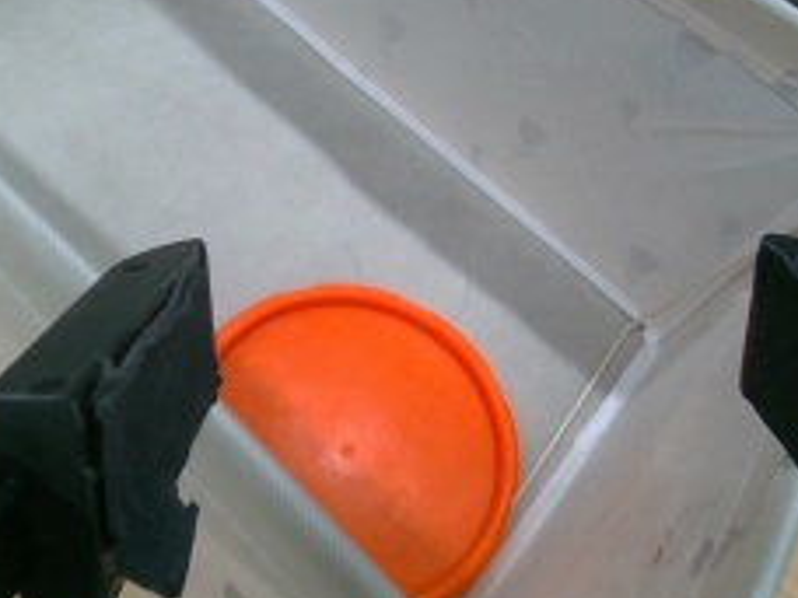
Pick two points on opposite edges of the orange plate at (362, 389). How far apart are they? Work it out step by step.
Physical size ≈ 14.1 cm
Opposite edges: (277, 297), (502, 537)
Apparent size = √((502 - 277)² + (537 - 297)²) = 329 px
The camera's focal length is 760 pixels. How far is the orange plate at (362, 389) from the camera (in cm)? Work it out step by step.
Depth = focal length × physical size / apparent size = 760 × 14.1 / 329 = 32.6 cm
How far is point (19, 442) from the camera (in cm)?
6.3
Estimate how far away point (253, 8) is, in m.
0.48
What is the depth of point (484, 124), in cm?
43.4
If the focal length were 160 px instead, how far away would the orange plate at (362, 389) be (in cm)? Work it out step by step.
Depth = focal length × physical size / apparent size = 160 × 14.1 / 329 = 6.9 cm
